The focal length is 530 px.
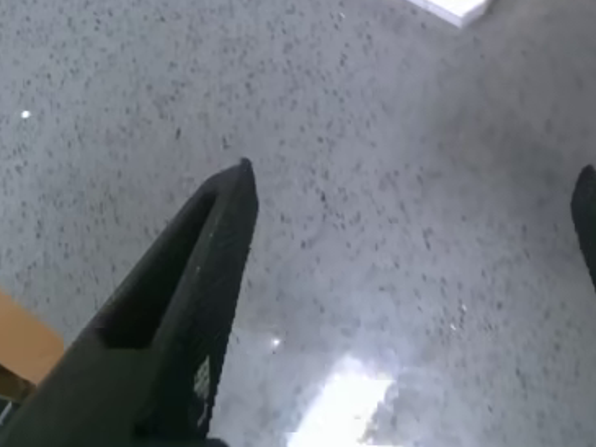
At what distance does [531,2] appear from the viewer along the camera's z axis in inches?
11.78

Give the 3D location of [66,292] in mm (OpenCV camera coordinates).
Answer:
(-152, 46, 379)

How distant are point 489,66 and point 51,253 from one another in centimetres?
31.2

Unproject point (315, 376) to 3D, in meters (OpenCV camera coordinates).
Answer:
(0.012, 0.093, 0.328)

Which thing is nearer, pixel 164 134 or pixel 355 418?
pixel 355 418

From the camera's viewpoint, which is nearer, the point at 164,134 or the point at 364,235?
the point at 364,235

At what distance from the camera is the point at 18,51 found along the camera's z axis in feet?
1.309

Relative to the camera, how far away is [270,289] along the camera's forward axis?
0.338 m

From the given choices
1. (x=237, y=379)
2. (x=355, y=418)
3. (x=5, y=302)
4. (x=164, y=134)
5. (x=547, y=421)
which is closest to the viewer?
(x=547, y=421)

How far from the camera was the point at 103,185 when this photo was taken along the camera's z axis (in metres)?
0.375

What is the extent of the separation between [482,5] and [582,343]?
19.7cm

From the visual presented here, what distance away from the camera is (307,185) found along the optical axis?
1.097 ft

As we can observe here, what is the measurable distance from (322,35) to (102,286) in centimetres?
21.9

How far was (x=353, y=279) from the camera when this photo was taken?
324mm

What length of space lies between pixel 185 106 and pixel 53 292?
0.504ft

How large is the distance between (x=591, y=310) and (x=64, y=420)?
29.0cm

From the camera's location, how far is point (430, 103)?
314 millimetres

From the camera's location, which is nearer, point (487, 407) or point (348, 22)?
point (487, 407)

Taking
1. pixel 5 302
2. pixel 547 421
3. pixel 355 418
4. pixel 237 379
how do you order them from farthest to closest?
pixel 5 302 → pixel 237 379 → pixel 355 418 → pixel 547 421

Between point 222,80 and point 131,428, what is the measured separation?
0.310m

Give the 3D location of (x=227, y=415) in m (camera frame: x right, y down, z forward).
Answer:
(-0.042, 0.120, 0.343)

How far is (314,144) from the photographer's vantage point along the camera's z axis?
0.334 metres

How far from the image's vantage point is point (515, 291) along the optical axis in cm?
29.6
